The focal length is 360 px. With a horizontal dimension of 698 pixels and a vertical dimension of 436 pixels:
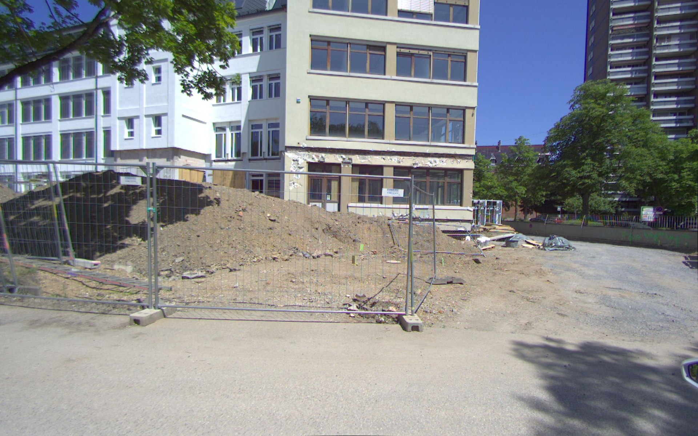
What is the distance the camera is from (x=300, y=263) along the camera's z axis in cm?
914

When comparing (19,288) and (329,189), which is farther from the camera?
(329,189)

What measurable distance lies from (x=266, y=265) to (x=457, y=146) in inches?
790

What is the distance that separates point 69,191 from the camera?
10555 mm

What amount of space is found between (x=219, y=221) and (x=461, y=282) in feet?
22.5

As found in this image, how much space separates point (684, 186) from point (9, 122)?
76.0 metres

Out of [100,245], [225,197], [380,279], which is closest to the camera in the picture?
[380,279]

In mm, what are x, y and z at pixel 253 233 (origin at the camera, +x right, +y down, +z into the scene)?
(-2906, 362, 10639)

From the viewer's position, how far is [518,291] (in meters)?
7.12

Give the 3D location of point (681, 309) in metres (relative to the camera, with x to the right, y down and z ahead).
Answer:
(6.03, 1.57, 6.55)

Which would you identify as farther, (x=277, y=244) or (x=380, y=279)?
(x=277, y=244)

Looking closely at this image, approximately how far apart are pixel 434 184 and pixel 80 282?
2813 centimetres

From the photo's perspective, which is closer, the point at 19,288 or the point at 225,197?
the point at 19,288

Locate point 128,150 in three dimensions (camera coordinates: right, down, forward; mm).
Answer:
(-19294, -5837, 30893)

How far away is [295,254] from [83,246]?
528 centimetres

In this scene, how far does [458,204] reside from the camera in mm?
25398

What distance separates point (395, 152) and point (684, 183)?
3548 cm

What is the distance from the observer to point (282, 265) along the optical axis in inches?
356

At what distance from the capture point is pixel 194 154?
3143 cm

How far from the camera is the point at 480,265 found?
428 inches

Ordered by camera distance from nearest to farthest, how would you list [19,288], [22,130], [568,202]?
[19,288] → [22,130] → [568,202]

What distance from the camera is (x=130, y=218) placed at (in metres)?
9.75

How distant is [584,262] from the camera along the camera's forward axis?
1260 centimetres
